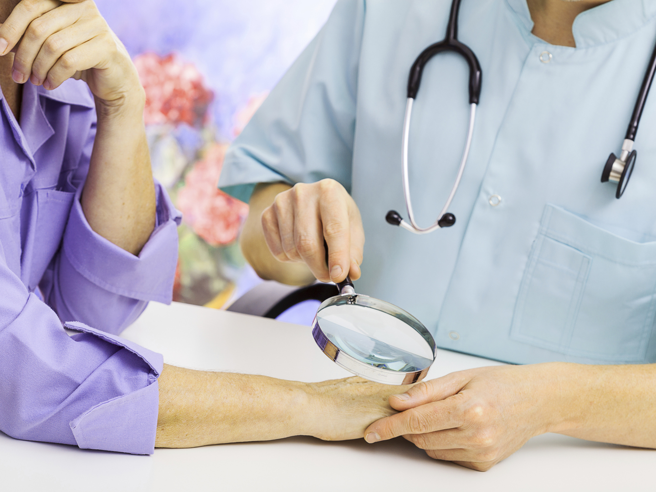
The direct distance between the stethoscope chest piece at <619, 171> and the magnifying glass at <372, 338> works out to 0.263 m.
